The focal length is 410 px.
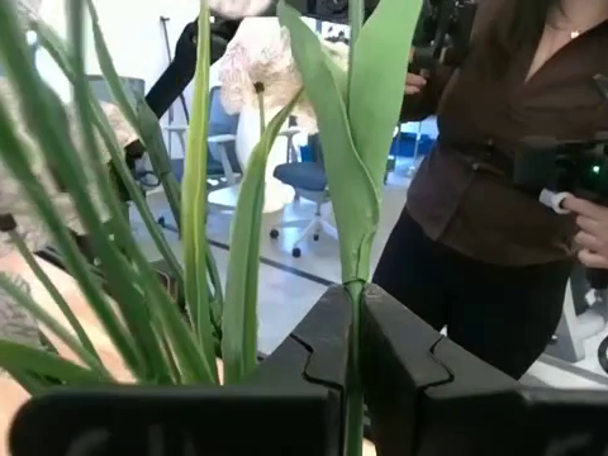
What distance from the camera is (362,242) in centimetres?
10.7

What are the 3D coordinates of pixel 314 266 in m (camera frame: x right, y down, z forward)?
(0.073, 0.263, 2.792)

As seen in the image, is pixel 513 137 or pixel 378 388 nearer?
pixel 378 388

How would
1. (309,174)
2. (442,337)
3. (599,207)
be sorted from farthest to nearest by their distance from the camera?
(309,174) → (599,207) → (442,337)

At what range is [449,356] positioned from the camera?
66mm

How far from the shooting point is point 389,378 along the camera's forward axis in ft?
0.240

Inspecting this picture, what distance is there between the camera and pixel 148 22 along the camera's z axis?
3.155 meters

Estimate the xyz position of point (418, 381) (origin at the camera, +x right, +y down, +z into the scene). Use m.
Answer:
(0.017, 0.023, 0.060)

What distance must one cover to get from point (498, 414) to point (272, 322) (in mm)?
2136

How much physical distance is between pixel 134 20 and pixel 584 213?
3.464m

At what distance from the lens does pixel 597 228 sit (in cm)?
40.9

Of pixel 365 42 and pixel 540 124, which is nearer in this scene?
pixel 365 42

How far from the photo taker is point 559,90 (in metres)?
0.520

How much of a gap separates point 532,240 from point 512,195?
77 mm

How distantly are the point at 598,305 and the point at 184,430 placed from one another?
1.437 m

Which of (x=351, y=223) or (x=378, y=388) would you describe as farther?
(x=351, y=223)

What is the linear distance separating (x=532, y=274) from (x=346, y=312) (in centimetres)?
66.5

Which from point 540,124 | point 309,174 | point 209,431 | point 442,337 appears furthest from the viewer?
point 309,174

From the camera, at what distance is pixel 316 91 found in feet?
0.395

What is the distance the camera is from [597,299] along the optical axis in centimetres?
116.8

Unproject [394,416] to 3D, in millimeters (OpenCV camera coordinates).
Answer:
(16, 33, 71)

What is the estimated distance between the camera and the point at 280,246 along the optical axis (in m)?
3.110

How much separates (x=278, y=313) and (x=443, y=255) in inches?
63.15
